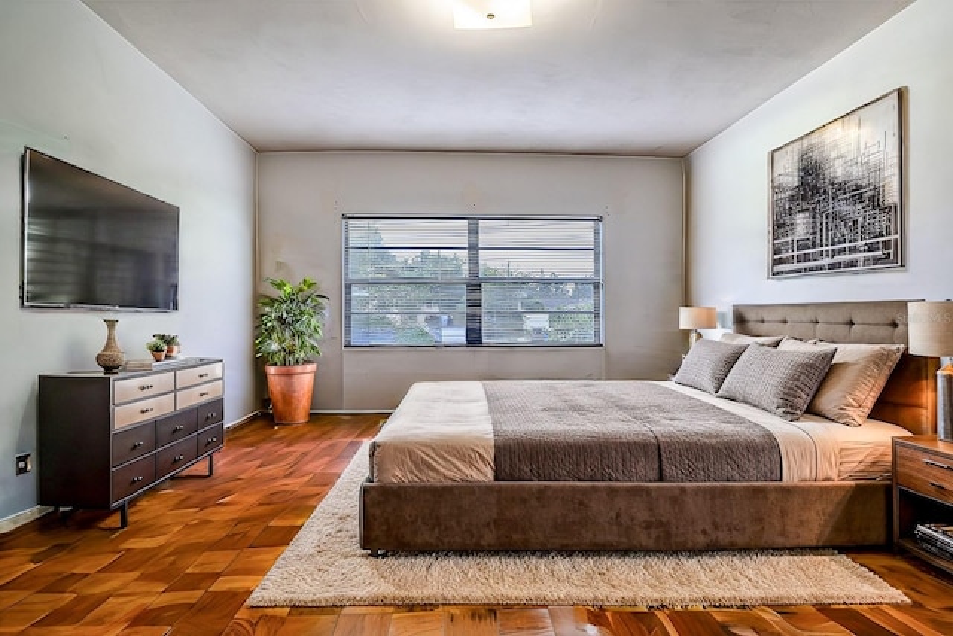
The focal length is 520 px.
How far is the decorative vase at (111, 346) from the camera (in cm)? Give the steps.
Opposite edges: (109, 318), (109, 373)
True span ≈ 29.2 cm
Span in pixels = 373 - 318 = 55 px
Distance = focal length · true span / span in pixels = 520 · 29.2 / 55 = 276.1 cm
